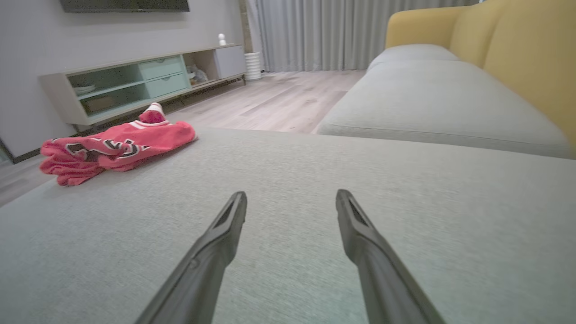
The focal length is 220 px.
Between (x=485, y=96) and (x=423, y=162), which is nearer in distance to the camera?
(x=423, y=162)

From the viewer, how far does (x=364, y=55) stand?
124.30 inches

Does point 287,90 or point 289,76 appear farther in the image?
point 289,76

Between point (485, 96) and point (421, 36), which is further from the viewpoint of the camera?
point (421, 36)

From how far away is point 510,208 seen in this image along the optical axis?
0.686ft

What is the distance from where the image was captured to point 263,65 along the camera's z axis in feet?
12.634

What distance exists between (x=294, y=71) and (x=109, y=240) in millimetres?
3903

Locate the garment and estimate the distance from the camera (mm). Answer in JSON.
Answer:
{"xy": [117, 146], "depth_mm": 331}

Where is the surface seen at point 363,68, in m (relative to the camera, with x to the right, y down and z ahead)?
(1.110, -1.651, 3.241)

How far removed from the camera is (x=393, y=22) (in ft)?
7.349

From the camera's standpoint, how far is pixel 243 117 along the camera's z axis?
1.819 meters

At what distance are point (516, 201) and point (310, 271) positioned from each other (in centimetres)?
22.3

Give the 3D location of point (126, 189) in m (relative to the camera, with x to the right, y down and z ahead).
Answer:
(-0.234, 0.013, 0.316)

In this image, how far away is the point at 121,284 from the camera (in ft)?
0.635

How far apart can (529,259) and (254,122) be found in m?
1.673

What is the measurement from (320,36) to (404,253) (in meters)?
3.809

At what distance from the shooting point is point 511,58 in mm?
824

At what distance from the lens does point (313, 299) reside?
16.1cm
